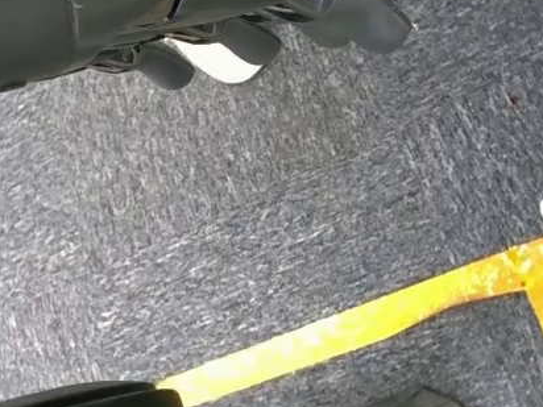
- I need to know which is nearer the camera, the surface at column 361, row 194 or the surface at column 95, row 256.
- the surface at column 361, row 194
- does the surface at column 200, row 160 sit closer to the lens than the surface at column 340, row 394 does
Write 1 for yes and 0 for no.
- 0
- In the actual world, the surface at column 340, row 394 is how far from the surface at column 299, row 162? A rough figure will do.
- 26 centimetres
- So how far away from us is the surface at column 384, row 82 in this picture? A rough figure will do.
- 67 centimetres
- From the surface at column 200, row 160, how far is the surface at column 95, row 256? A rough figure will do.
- 21 centimetres
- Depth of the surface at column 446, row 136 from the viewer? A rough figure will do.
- 62 centimetres
